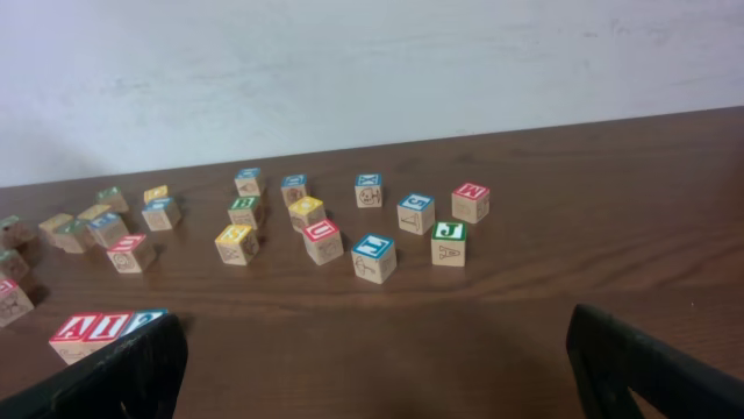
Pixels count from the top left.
Looking at this frame, how far are the fingertips from the yellow block seen at (303,207)? Give it in cm. Round it. Say it as you would aloud.
=> Thirty-three centimetres
